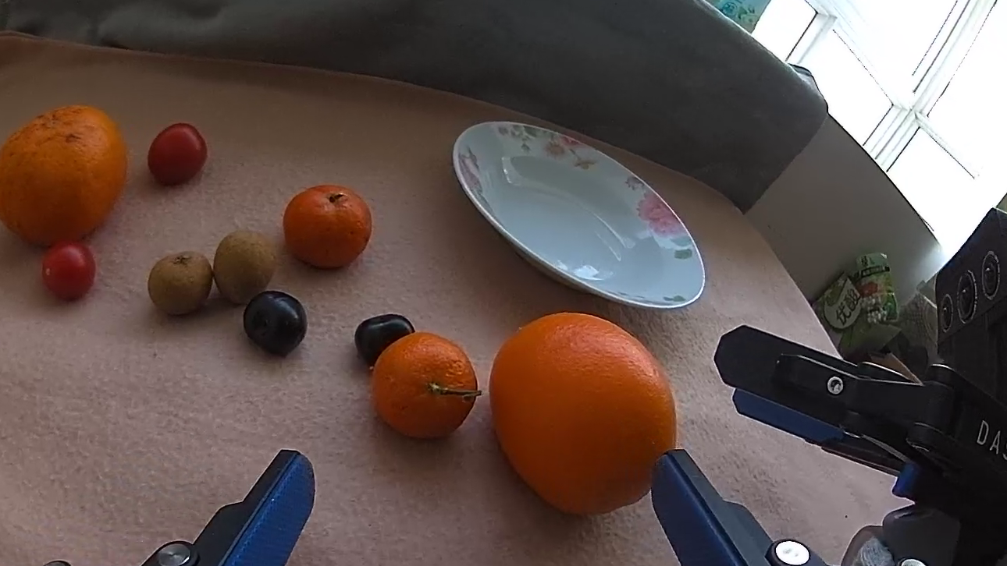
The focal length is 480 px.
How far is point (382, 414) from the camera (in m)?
0.160
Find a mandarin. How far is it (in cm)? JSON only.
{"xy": [425, 383], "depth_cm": 15.5}
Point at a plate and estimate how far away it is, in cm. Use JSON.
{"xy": [657, 281], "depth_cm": 28.5}
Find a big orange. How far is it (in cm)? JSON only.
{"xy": [583, 410], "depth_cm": 14.6}
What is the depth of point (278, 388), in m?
0.161
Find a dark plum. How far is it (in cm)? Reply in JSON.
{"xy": [382, 337], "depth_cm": 17.7}
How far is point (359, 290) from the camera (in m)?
0.209
